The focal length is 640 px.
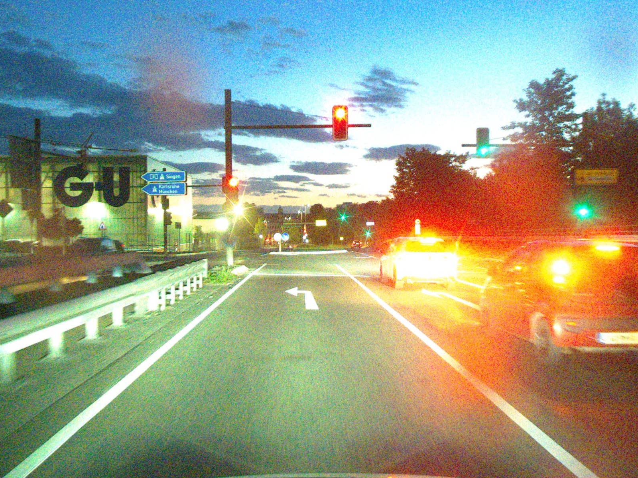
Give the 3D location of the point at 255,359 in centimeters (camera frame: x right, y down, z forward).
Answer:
(-78, 140, 783)

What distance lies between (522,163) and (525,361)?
4391 cm

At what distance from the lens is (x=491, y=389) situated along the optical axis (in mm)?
6443

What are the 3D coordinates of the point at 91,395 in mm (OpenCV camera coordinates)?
(-2144, 1404, 6047)

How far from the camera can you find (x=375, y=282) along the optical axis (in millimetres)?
20471

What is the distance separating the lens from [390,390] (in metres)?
6.39

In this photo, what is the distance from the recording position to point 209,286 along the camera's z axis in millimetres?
17950

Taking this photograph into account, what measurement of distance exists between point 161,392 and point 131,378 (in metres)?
0.57

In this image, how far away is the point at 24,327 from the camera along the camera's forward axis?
5.64 m

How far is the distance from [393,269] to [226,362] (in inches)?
459

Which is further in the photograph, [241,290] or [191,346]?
[241,290]

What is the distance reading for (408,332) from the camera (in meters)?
10.2

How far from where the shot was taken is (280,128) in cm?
2706

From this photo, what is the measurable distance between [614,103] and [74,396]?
135ft

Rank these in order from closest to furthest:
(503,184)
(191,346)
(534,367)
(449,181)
(534,367) < (191,346) < (503,184) < (449,181)

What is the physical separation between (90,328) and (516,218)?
161 feet

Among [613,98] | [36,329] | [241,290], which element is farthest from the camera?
[613,98]

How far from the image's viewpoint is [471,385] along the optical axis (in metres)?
6.58

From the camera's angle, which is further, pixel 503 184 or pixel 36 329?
pixel 503 184

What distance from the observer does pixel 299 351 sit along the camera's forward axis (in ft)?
27.3

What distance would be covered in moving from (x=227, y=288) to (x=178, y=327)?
7.12m

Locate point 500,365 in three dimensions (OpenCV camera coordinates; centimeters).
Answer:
(216, 144, 770)

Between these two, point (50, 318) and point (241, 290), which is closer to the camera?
point (50, 318)
